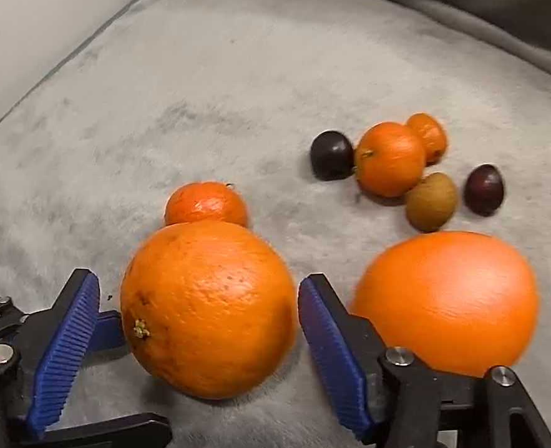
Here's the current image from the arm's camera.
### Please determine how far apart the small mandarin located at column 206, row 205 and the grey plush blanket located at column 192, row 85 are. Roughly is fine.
Roughly 13 centimeters.

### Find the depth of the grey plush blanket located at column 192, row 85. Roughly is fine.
That's 26 centimeters.

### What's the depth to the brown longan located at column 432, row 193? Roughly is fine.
Depth: 17 centimeters.

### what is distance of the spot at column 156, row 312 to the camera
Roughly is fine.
Maybe 12 centimeters.

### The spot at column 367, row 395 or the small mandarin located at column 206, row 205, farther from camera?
I think the small mandarin located at column 206, row 205.

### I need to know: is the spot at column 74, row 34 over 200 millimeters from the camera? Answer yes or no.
yes

